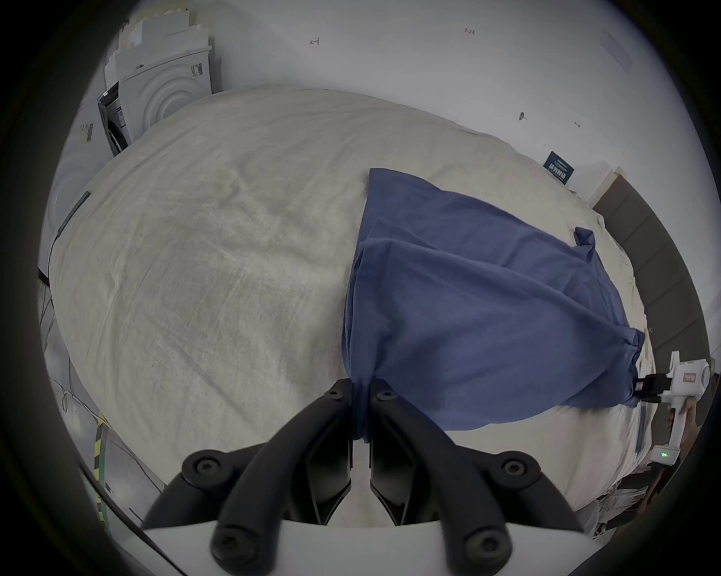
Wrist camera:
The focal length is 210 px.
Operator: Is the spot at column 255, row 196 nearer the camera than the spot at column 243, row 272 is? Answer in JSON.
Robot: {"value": false}
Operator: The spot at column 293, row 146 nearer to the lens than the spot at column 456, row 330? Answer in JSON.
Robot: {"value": false}
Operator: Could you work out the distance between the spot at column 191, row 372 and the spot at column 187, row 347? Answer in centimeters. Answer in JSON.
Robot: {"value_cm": 2}
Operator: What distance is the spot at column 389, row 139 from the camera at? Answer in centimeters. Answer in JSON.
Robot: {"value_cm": 35}
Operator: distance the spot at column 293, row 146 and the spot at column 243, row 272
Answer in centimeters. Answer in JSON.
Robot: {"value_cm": 25}
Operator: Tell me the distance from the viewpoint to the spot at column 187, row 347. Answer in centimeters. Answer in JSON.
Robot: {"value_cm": 13}
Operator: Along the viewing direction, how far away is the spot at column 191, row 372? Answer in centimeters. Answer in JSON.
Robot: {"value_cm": 12}
